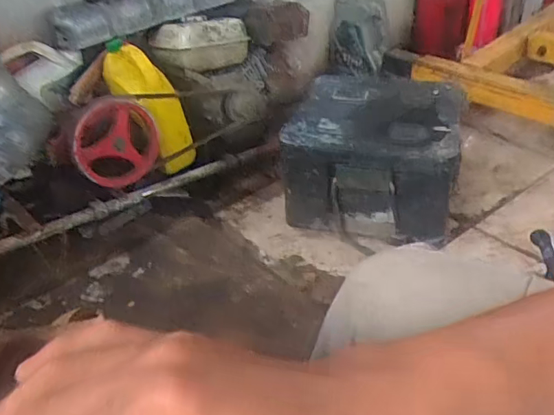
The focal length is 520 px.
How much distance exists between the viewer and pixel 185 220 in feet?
4.031

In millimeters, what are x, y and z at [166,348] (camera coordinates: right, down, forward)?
(-39, 50, 186)

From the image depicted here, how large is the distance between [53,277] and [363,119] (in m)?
0.749

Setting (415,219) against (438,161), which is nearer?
(438,161)

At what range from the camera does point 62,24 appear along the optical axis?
3.673 ft

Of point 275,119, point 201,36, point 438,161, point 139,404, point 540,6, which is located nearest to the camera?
point 139,404

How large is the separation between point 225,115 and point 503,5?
116.1 cm

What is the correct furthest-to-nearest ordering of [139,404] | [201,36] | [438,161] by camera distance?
1. [201,36]
2. [438,161]
3. [139,404]

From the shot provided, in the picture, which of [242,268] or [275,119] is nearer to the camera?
[242,268]

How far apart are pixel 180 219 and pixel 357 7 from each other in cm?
85.6

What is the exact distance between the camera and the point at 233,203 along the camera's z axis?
1.304 m

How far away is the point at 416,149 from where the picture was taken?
106.0 centimetres

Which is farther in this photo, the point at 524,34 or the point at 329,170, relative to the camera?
the point at 524,34

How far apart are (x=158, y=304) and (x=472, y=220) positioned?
2.473 ft

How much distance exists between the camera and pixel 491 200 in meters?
1.294

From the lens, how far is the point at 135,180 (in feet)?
3.686

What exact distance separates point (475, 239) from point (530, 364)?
0.981 metres

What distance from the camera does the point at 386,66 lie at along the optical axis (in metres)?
1.638

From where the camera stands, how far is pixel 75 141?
101.7 cm

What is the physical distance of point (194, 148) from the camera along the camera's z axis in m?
1.243

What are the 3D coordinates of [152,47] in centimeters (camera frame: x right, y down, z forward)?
(-28.8, -37.1, 121.8)

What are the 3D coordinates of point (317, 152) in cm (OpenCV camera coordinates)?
(8.3, -11.3, 108.7)

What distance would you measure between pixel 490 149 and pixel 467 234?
40.4 cm
